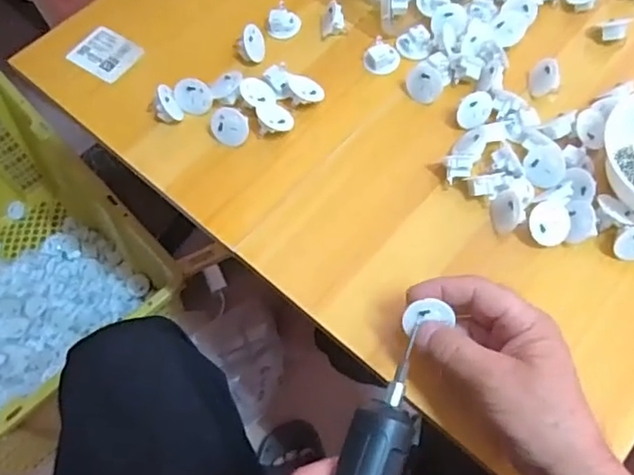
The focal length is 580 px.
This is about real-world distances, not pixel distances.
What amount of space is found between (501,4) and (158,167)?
1.142 feet

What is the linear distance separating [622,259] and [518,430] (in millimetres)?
187

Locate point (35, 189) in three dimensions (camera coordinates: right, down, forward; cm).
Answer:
(-49.7, -8.5, 102.9)

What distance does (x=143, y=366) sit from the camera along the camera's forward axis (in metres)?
0.461

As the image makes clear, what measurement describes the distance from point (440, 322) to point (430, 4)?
31.8cm

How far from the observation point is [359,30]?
0.546m

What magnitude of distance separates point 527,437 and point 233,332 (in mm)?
569

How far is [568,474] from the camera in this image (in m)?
0.309

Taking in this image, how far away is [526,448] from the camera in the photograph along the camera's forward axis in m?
0.317

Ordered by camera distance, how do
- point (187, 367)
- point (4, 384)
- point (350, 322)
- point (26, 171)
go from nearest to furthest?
point (350, 322), point (187, 367), point (4, 384), point (26, 171)

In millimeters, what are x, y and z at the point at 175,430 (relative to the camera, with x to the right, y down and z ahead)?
(-111, 151, 459)

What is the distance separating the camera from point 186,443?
0.463 m

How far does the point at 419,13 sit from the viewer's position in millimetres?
539

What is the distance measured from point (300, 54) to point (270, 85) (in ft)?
0.165

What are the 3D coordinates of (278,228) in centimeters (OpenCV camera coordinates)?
(-3.0, -0.7, 46.3)

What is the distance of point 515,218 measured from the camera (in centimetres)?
43.2

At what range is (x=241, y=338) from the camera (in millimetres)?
832

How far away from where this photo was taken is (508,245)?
45.1 cm

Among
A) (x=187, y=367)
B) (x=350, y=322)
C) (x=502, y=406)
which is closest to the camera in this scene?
(x=502, y=406)

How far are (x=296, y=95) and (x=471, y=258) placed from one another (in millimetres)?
198

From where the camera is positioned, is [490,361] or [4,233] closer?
[490,361]

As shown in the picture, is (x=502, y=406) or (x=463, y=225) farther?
(x=463, y=225)

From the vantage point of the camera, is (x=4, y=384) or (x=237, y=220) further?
(x=4, y=384)
